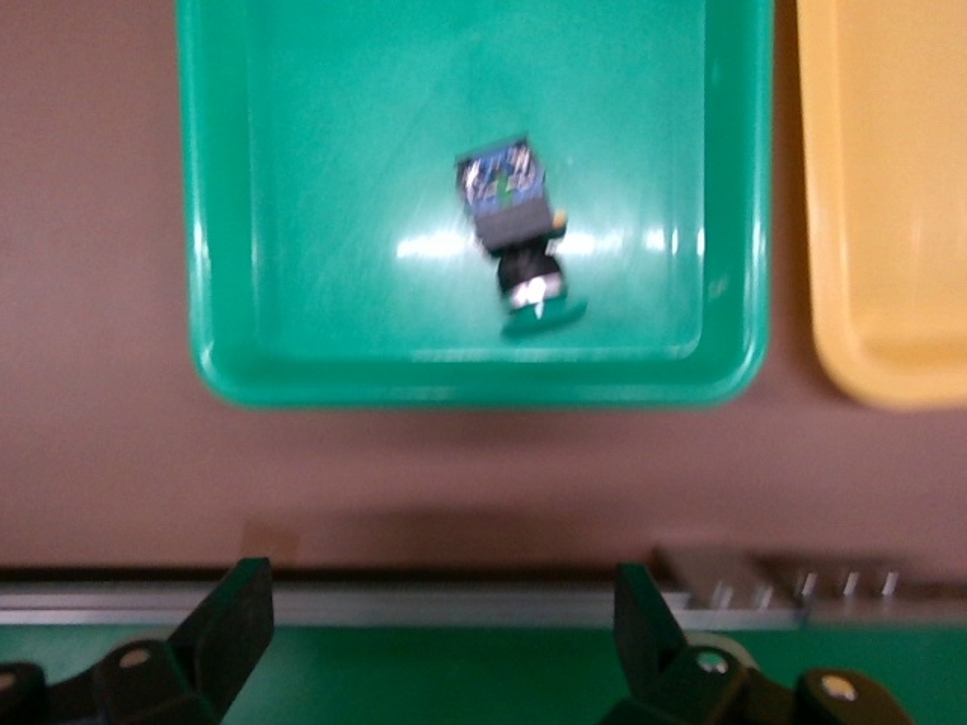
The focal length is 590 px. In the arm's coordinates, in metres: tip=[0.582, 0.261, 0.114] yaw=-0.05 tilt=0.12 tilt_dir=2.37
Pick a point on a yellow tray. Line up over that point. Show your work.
Yellow tray: at (884, 64)
Going straight down, the gripper lands at: (484, 480)
Offset right in the image: about 0.179 m
Offset up in the image: about 0.186 m
Image right, in the arm's axes = (cos(yaw), sin(yaw)) = (cos(-0.05), sin(-0.05)) = (0.999, -0.050)
Image up, in the arm's axes = (-sin(yaw), cos(yaw)) = (0.050, 0.999)
Move = offset right * image right + offset up * image up = 0.179 * (0.999, -0.050) + 0.186 * (0.050, 0.999) = (0.188, 0.177) m
Target = tip + move = (0.582, 0.261) + (0.188, 0.177) = (0.770, 0.438) m
Length of the move = sqrt(0.188^2 + 0.177^2) = 0.258 m
Lined up already (within 0.02 m)? 0.258 >= 0.02, so no
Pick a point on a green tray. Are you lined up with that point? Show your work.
Green tray: at (343, 286)
Going straight down, the gripper lands at: (484, 480)
Offset right in the image: about -0.065 m
Offset up in the image: about 0.094 m
Image right, in the arm's axes = (cos(yaw), sin(yaw)) = (cos(-0.05), sin(-0.05)) = (0.999, -0.050)
Image up, in the arm's axes = (-sin(yaw), cos(yaw)) = (0.050, 0.999)
Move = offset right * image right + offset up * image up = -0.065 * (0.999, -0.050) + 0.094 * (0.050, 0.999) = (-0.060, 0.097) m
Target = tip + move = (0.582, 0.261) + (-0.060, 0.097) = (0.522, 0.358) m
Length of the move = sqrt((-0.060)^2 + 0.097^2) = 0.114 m
Lined up (within 0.02 m)? 0.114 >= 0.02, so no
